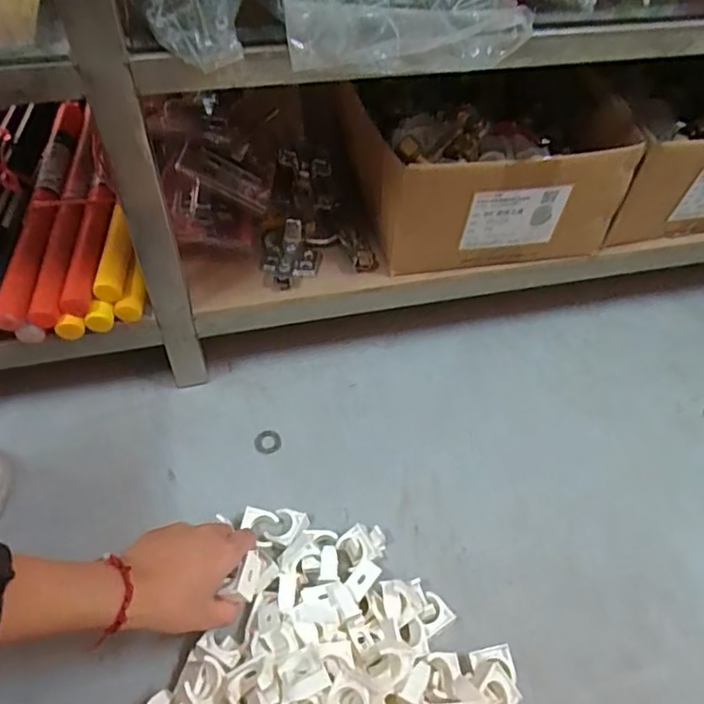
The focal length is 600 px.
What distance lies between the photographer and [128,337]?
534mm

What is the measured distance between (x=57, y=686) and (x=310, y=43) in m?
0.459

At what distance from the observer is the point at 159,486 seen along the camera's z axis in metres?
0.553

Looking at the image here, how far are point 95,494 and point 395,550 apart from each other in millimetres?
273

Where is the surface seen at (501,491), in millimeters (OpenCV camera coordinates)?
(138, 129, 554)

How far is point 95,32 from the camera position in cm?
33.6

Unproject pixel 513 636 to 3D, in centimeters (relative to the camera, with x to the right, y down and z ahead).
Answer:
(13.0, 22.9, 48.4)

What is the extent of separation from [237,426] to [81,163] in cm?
29.3

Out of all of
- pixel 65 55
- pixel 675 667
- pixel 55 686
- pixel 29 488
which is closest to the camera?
pixel 65 55

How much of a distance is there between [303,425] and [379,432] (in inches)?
3.01

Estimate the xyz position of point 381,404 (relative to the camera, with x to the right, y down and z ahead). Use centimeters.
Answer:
(3.0, 5.4, 61.2)

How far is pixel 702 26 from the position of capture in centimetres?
42.4

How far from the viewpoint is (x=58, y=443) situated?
0.565 metres

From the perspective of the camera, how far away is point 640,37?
42.0cm

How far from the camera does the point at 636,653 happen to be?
0.475 m

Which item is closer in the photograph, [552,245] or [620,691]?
[620,691]

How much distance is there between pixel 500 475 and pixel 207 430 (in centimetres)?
28.3

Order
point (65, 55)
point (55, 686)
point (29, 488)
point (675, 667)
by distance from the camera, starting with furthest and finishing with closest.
point (29, 488) → point (675, 667) → point (55, 686) → point (65, 55)

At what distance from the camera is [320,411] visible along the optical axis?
1.985 feet

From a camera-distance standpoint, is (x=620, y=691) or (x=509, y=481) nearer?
(x=620, y=691)

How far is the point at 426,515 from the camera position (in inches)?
21.47

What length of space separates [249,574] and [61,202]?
0.367 m

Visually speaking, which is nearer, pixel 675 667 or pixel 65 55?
pixel 65 55
